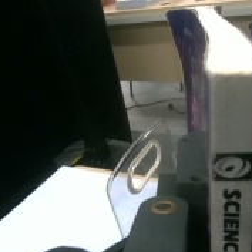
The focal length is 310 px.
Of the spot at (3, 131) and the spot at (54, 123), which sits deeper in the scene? the spot at (54, 123)
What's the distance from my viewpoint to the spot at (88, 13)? 4.6 feet
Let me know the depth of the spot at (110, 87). 5.1 feet
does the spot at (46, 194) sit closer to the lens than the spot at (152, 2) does yes
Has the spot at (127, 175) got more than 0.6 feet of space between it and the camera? yes
